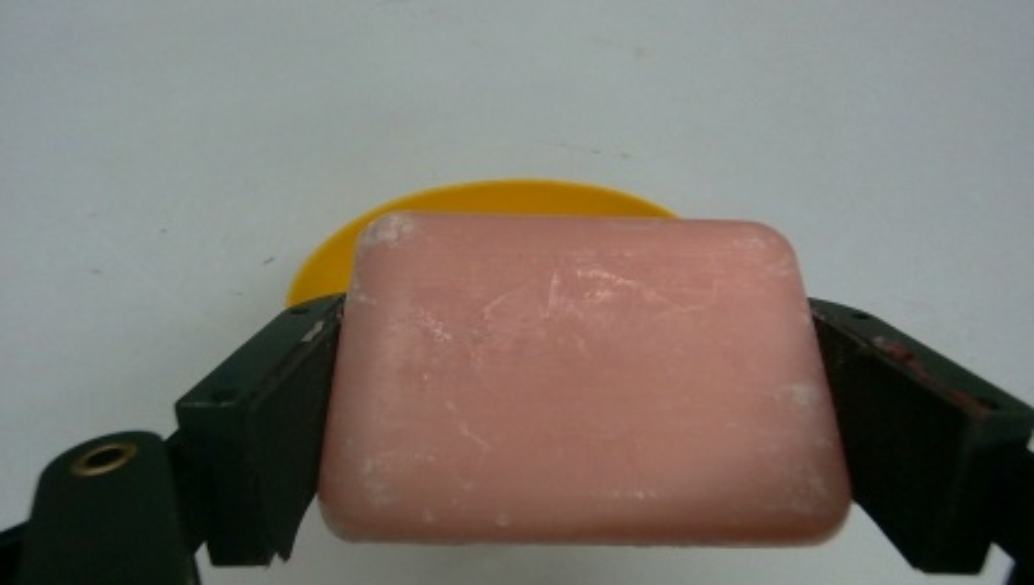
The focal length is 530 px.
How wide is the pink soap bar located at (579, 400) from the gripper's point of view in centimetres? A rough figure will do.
about 5 centimeters
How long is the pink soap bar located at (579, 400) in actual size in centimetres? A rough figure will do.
about 7 centimeters
